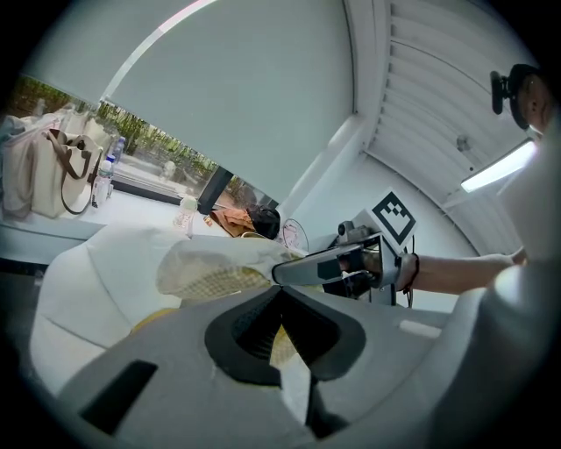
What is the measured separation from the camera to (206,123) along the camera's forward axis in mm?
542

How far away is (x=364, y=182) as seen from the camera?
232.8cm

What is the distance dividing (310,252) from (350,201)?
125.8 centimetres

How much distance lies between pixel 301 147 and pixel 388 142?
2.040 meters

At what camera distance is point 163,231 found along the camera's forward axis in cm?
46.5

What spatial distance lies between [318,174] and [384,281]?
1.689 meters

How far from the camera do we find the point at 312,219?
259.3cm

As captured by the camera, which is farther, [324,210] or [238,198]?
[324,210]

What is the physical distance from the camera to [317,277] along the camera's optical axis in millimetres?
137

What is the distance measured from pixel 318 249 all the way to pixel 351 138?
6.434ft

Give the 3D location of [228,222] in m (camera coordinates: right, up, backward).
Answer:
(-0.420, -0.012, -1.028)

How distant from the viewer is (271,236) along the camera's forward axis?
4.708 ft

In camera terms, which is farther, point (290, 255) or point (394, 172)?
point (394, 172)

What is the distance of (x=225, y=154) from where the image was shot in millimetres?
750

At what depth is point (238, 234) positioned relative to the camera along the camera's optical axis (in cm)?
106.4

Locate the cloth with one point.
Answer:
(210, 268)

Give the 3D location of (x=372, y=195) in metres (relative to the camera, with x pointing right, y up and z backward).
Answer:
(1.776, 0.499, -2.251)

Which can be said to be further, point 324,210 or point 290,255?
point 324,210
